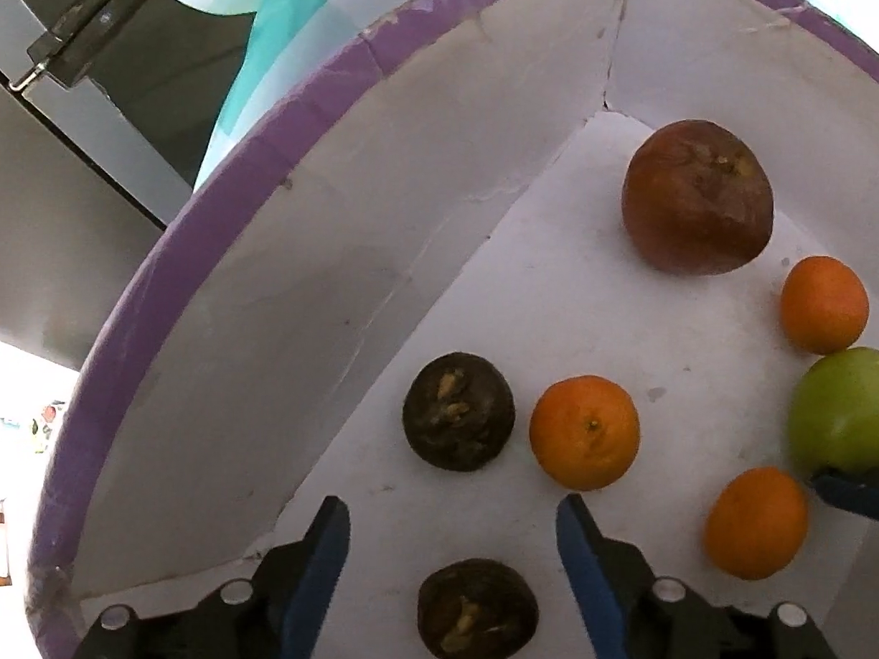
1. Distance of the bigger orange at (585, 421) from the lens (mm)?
Approximately 133 mm
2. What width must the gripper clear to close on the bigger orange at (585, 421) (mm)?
Approximately 36 mm
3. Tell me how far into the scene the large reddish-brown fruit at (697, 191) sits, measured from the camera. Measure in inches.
Approximately 5.0 in
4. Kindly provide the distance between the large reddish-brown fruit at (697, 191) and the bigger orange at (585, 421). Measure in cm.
Approximately 9.1 cm
